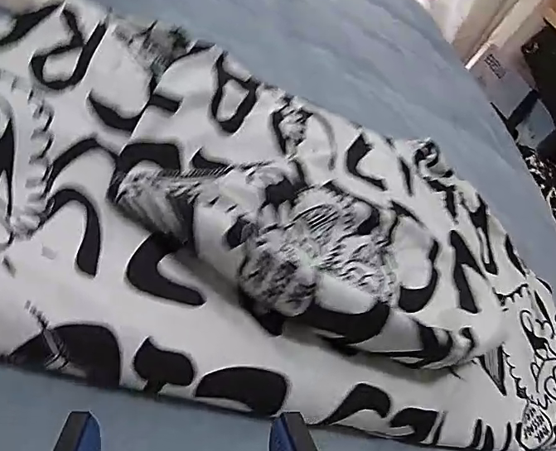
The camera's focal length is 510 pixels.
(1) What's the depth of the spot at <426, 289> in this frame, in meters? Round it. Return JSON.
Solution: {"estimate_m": 0.31}
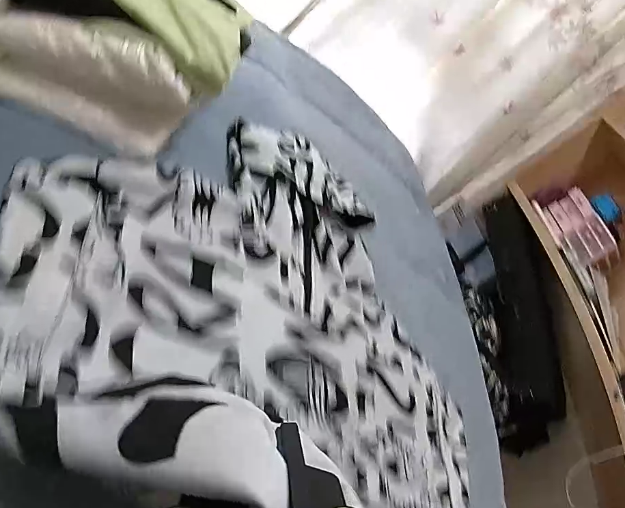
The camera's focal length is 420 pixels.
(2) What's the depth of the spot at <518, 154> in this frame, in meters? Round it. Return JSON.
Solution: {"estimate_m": 1.38}
